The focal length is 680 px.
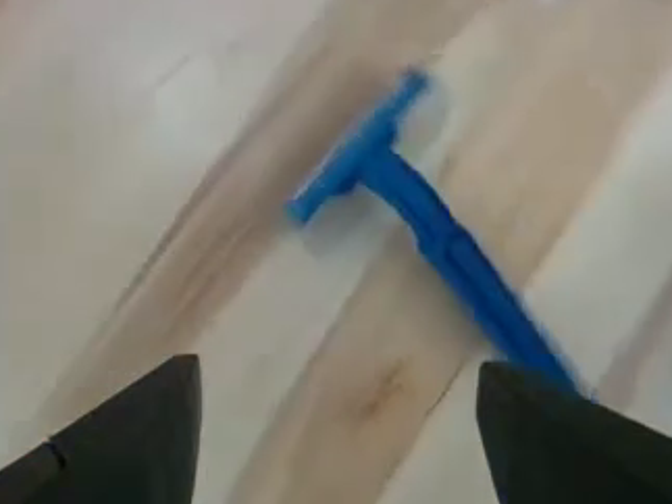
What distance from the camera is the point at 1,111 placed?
0.12m

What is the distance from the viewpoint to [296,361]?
15.4 cm

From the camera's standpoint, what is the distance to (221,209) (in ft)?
0.45

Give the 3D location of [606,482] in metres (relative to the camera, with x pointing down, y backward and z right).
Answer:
(0.025, -0.074, 0.029)

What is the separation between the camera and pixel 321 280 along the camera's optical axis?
152mm

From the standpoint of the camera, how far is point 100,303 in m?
0.13

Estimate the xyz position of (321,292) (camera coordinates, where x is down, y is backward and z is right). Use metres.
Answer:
(0.009, -0.153, -0.004)

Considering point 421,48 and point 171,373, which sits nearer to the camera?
point 171,373

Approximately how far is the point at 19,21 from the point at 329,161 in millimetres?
65

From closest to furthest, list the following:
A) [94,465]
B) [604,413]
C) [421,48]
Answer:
[94,465] → [604,413] → [421,48]

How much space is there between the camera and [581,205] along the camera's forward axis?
18.3cm

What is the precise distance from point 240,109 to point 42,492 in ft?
0.30

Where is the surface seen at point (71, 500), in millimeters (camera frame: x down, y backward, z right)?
(23, -59, -24)

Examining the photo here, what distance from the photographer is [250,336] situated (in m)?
0.15

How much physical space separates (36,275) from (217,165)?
0.04 metres

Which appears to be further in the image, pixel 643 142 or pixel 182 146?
pixel 643 142

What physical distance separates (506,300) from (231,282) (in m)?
0.07

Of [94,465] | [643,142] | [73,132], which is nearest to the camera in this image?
[94,465]

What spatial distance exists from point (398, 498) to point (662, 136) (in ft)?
0.40

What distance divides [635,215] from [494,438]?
115 mm

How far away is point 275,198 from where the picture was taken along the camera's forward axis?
5.63 inches

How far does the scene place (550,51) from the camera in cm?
16.7
